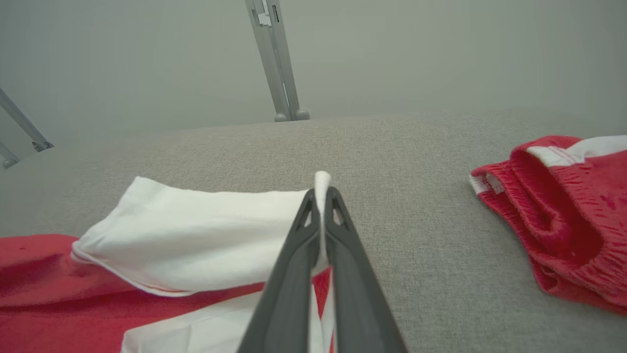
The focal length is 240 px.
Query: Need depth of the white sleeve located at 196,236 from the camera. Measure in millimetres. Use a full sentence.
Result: From where the picture was taken, the white sleeve located at 196,236 is about 128 millimetres away.
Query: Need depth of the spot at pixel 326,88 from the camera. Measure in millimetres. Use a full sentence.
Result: From where the picture was taken, the spot at pixel 326,88 is about 671 millimetres away.
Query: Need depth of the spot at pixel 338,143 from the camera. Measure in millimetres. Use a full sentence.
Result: From where the picture was taken, the spot at pixel 338,143 is about 312 millimetres away.
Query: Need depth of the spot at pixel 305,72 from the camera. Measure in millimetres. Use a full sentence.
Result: From where the picture was taken, the spot at pixel 305,72 is about 648 millimetres away.
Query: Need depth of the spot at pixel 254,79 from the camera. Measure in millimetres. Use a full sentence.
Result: From where the picture was taken, the spot at pixel 254,79 is about 666 millimetres away.
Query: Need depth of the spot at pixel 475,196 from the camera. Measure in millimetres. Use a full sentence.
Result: From where the picture was taken, the spot at pixel 475,196 is about 213 millimetres away.
